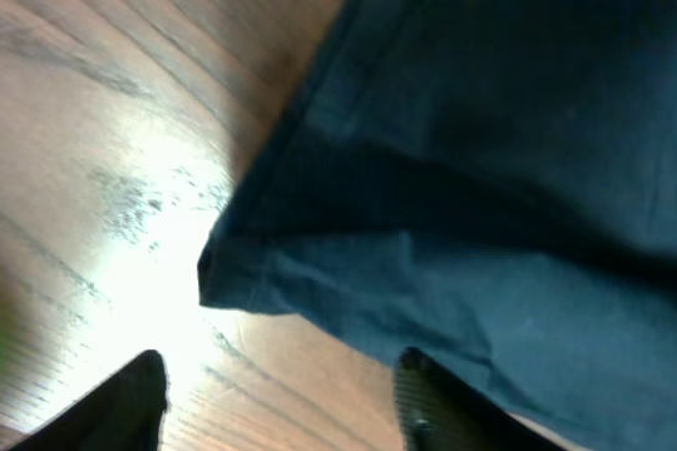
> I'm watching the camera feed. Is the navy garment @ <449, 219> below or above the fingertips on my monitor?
above
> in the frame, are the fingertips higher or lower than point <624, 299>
lower
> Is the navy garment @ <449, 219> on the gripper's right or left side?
right
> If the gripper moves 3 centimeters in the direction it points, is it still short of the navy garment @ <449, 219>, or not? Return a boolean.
true
